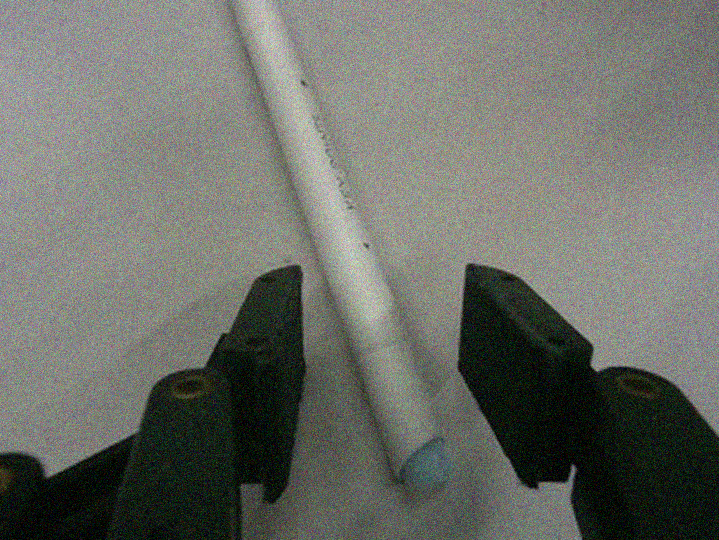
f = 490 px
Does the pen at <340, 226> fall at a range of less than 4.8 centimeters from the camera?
No.

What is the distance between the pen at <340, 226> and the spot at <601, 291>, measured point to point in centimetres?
7.2 centimeters.

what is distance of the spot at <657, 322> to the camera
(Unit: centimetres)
12.9 centimeters.

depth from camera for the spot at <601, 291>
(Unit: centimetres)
13.0 centimeters.

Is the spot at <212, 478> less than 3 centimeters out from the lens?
No.

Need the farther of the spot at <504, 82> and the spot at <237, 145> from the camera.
The spot at <504, 82>.

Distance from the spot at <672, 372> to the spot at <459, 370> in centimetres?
5.7 centimeters.

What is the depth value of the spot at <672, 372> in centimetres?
12.4 centimeters.

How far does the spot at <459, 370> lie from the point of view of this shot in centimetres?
11.4 centimeters.

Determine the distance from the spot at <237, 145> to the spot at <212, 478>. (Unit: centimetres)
9.7 centimeters.

